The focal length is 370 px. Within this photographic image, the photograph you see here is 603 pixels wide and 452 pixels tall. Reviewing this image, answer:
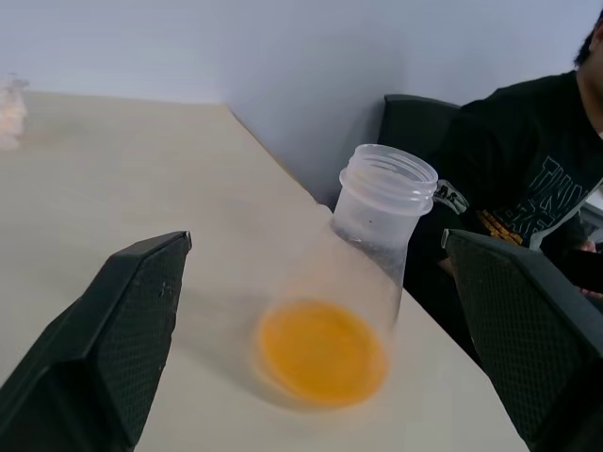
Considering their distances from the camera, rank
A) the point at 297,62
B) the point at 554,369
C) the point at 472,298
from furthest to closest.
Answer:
the point at 297,62 → the point at 472,298 → the point at 554,369

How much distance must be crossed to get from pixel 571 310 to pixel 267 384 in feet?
0.726

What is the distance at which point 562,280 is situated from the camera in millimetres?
68

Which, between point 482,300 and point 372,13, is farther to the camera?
point 372,13

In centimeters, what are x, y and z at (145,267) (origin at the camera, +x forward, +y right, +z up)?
(7.3, -2.9, -0.8)

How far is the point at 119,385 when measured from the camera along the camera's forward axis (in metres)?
0.063

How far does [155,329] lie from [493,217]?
0.912 meters

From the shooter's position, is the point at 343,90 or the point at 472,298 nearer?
the point at 472,298

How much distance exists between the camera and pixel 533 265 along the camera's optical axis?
0.234ft

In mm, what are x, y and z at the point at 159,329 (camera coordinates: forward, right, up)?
(78, -29, -22)

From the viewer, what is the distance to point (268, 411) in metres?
0.236

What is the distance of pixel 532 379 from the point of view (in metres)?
0.066

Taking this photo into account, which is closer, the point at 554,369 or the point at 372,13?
the point at 554,369

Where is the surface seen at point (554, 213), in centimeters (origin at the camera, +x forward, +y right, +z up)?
(87.8, 62.2, 3.1)

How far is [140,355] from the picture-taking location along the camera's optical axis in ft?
0.230

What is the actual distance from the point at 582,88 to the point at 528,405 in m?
1.013

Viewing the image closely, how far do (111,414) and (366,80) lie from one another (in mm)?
904

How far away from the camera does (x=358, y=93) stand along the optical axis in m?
0.873

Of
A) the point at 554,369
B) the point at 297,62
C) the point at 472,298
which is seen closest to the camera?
the point at 554,369

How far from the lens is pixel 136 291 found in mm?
68

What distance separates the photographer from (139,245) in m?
0.084

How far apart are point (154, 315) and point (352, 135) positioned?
90.6cm

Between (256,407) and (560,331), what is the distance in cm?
21.3
